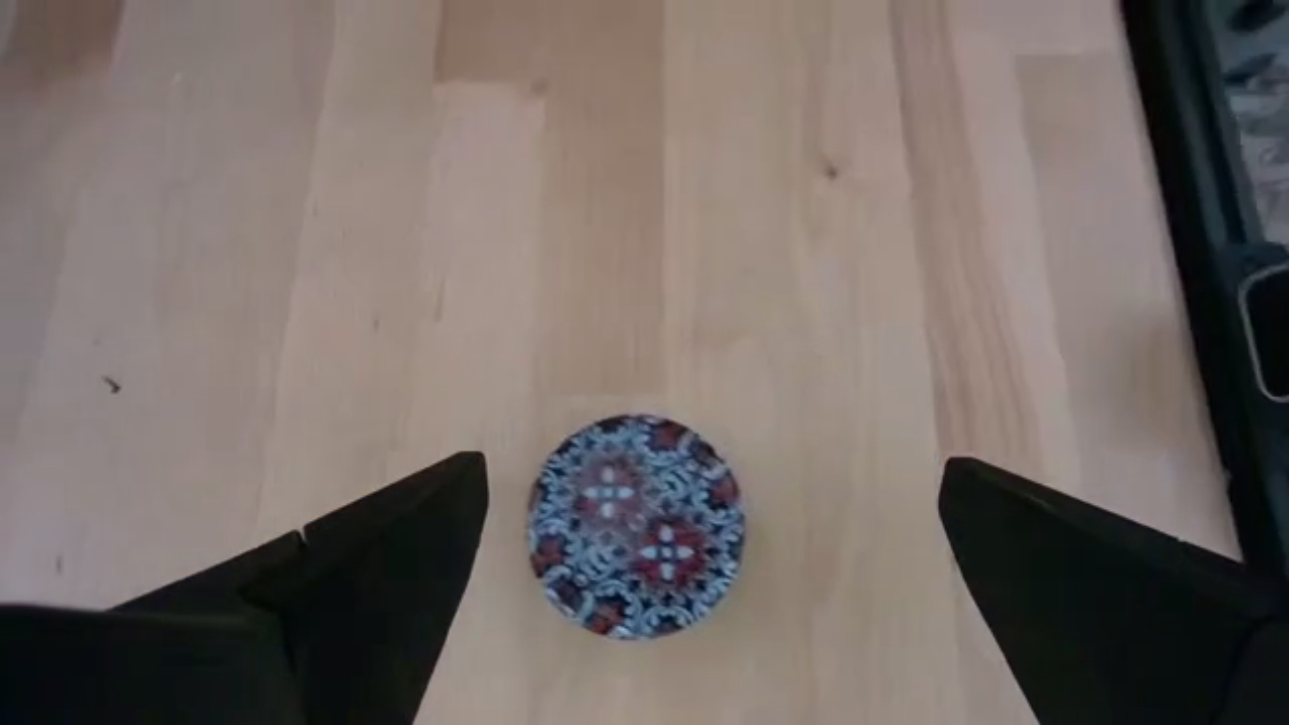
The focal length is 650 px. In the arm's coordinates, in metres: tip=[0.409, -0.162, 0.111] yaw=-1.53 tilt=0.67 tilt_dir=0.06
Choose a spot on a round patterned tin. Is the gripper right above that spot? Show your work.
Round patterned tin: at (635, 528)
Where the gripper would land: (692, 523)
Offset right in the image ≈ -0.015 m
Offset up in the image ≈ -0.001 m
Image right, in the arm's axes = (cos(yaw), sin(yaw)) = (cos(-1.53), sin(-1.53)) = (0.041, -0.999)
Image up, in the arm's axes = (-sin(yaw), cos(yaw)) = (0.999, 0.041)
Move = offset right · image right + offset up · image up = -0.015 · (0.041, -0.999) + (-0.001) · (0.999, 0.041) = (-0.002, 0.015) m
Target = tip + move = (0.409, -0.162) + (-0.002, 0.015) = (0.407, -0.147) m
Length of the move = √((-0.002)² + 0.015²) = 0.015 m
Lined up (within 0.02 m)? 0.015 < 0.02, so yes
